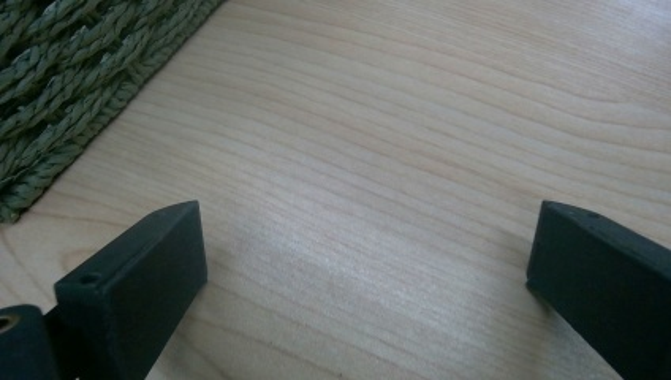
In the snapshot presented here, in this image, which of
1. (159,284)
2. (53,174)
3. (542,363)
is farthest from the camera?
(53,174)

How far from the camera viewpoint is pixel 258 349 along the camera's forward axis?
9.0cm

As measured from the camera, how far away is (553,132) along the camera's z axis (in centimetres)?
11.9

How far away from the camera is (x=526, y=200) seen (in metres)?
0.108

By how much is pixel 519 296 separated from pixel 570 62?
97mm

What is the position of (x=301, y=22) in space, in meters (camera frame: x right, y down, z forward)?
(-0.014, -0.070, 0.145)

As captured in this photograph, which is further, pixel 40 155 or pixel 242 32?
pixel 242 32

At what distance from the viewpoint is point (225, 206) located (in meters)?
0.108

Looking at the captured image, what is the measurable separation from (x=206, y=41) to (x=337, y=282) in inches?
4.35

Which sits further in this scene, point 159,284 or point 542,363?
point 542,363

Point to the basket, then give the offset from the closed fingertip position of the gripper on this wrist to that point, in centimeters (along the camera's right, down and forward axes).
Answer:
(70, 81), offset (-8.9, -3.9, -0.9)

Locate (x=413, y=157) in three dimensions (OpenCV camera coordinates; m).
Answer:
(0.026, -0.011, 0.115)

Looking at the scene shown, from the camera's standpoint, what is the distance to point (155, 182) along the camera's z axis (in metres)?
0.112

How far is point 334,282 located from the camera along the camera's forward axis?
97 mm

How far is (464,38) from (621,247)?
0.348 feet

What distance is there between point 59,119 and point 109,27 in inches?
1.28

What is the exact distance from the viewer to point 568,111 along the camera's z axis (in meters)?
0.123

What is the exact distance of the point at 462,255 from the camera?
10.0cm
